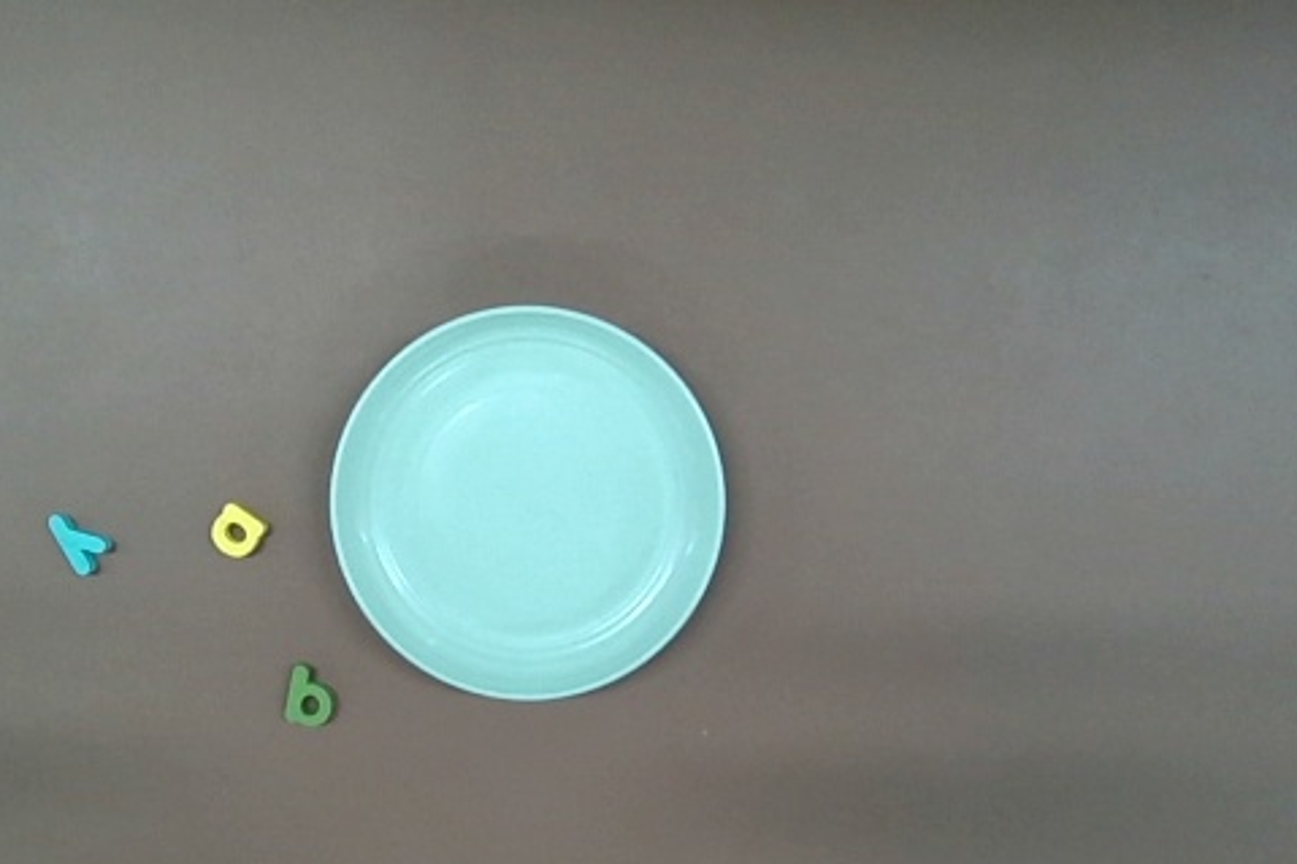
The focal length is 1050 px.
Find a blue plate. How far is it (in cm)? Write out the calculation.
Location: (529, 483)
Endpoints: (331, 502), (724, 502)
Size in pixels = 724 - 331 = 393 px
Real size ≈ 19.8 cm
Distance = focal length · real size / size in pixels = 1050 · 19.8 / 393 = 52.9 cm
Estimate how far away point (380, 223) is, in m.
0.531
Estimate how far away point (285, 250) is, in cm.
53.4
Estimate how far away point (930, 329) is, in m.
0.531
